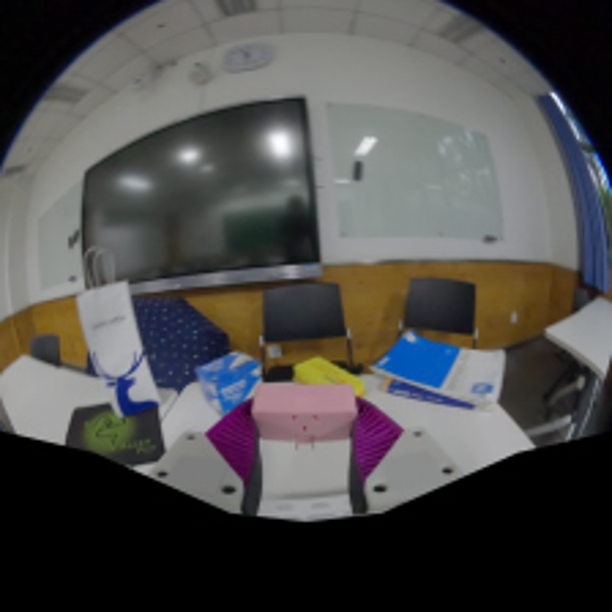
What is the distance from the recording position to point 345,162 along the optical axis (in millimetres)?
1291

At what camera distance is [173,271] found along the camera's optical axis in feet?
4.369

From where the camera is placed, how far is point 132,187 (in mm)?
1128

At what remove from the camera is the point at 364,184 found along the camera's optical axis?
1339 millimetres

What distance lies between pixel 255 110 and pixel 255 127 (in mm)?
137

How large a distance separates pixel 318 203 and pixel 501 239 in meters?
1.605

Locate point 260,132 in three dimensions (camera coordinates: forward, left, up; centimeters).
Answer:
(111.8, 26.8, 101.8)

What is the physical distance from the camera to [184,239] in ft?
4.190

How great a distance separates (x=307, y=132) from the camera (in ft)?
3.706

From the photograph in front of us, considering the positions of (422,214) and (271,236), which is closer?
(271,236)

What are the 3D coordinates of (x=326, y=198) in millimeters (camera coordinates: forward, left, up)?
(1365, -124, 658)

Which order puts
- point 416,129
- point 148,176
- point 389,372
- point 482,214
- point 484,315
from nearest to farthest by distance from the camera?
point 389,372 → point 148,176 → point 416,129 → point 482,214 → point 484,315

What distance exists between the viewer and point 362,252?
4.877 feet

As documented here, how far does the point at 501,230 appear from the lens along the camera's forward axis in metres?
1.440

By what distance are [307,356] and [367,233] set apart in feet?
3.058

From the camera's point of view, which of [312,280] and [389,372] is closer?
[389,372]

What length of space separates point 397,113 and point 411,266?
1142 millimetres

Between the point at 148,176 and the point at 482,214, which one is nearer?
the point at 148,176

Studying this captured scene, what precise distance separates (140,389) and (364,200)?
147.7 centimetres

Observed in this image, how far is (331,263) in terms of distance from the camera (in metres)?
1.483

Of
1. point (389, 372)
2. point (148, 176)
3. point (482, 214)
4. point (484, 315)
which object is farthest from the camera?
point (484, 315)

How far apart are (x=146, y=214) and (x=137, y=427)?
1376 mm

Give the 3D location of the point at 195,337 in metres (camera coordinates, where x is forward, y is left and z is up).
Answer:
(1.130, 0.570, -0.165)
